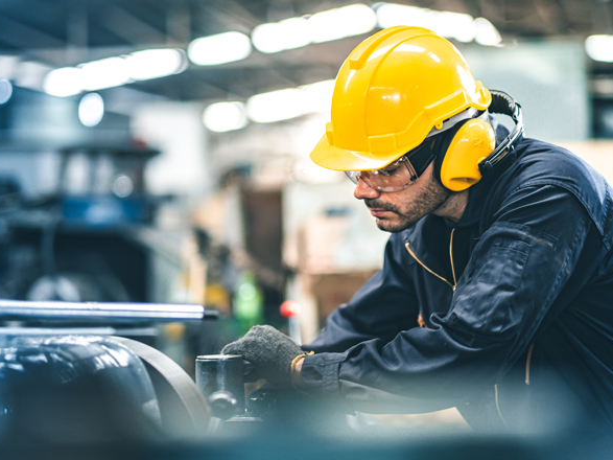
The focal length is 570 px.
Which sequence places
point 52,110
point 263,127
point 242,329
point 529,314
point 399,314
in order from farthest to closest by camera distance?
point 263,127 → point 52,110 → point 242,329 → point 399,314 → point 529,314

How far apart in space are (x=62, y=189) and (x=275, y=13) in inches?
211

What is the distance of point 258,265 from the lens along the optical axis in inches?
203

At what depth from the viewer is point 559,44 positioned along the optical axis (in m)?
4.79

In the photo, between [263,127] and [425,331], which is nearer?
[425,331]

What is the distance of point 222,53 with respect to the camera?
10.5 meters

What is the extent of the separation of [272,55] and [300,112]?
3.42 m

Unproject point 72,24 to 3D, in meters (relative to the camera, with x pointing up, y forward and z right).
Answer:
(3.39, 9.68, -3.86)

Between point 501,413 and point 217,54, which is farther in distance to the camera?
point 217,54

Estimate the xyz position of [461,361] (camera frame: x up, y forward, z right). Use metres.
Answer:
(-0.25, 1.07, 0.29)

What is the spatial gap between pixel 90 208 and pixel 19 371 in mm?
4435

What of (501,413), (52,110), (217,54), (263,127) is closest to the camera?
(501,413)

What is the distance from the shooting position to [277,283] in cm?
504

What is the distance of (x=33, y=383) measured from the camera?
1147 mm

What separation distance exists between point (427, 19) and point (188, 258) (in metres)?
5.89

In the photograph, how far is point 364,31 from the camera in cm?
981

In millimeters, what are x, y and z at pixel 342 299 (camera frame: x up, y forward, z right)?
(-532, 4395, 273)

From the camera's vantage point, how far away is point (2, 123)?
26.5 ft

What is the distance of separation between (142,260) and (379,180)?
14.4 ft

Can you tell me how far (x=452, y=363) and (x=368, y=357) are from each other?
0.18m

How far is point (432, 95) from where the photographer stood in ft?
4.20

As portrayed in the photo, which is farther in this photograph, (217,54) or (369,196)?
(217,54)

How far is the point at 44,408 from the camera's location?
1098mm
